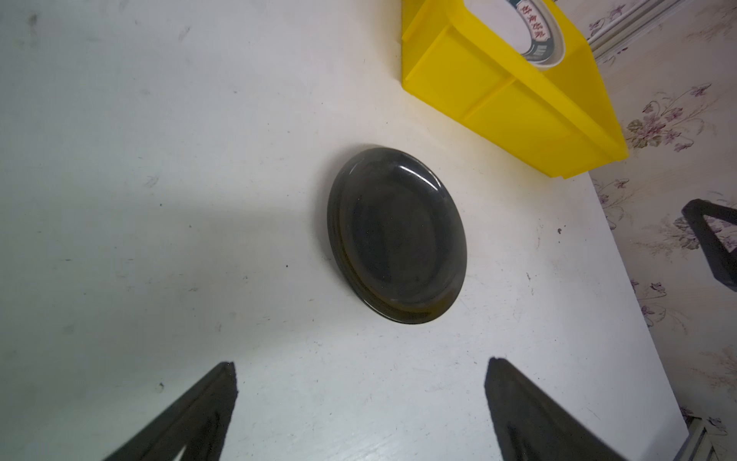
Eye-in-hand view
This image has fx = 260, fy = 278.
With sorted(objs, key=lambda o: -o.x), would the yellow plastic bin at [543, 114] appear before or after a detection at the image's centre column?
before
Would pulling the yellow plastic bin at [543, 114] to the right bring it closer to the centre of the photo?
no
